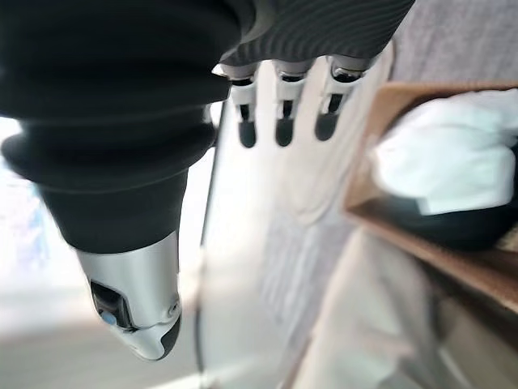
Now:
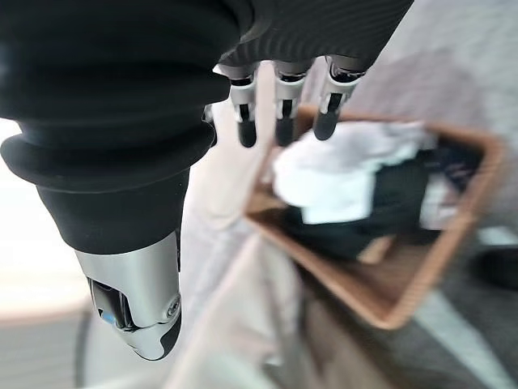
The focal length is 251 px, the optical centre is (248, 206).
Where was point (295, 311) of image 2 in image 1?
[425, 310]
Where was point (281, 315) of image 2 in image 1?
[409, 314]
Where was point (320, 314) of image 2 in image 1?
[457, 312]
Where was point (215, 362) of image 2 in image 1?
[346, 363]
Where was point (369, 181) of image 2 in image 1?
[505, 158]
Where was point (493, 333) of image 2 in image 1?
out of view
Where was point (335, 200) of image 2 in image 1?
[463, 186]
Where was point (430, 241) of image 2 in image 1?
out of view
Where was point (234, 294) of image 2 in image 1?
[349, 294]
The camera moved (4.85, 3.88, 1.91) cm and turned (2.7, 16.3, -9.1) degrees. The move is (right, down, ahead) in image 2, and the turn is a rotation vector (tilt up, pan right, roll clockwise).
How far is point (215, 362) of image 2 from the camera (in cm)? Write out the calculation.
Match in image 1: (346, 363)
Lens distortion: small
Without the rotation = (346, 363) rotated by (-2.7, -16.3, 9.1) degrees = (246, 379)
Parallax in x = 246 - 215 = 31 px
Pixels from centre = 246 - 248 = -2 px
Depth = (focal length * move right - pixels from centre * move ahead) / parallax = (251 * 4.85 - (-2) * 1.91) / 31 = (1217.35 - (-3.82)) / 31 = 1221.17 / 31 = 39.4 cm
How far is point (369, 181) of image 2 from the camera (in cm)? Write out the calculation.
Match in image 1: (505, 158)
Lens distortion: small
Without the rotation = (505, 158) rotated by (-2.7, -16.3, 9.1) degrees = (391, 206)
Parallax in y = 206 - 181 = 25 px
Pixels from centre = 206 - 206 = 0 px
Depth = (focal length * move down - pixels from centre * move ahead) / parallax = (251 * 3.88 - 0 * 1.91) / 25 = (973.88 - 0) / 25 = 973.88 / 25 = 39.0 cm
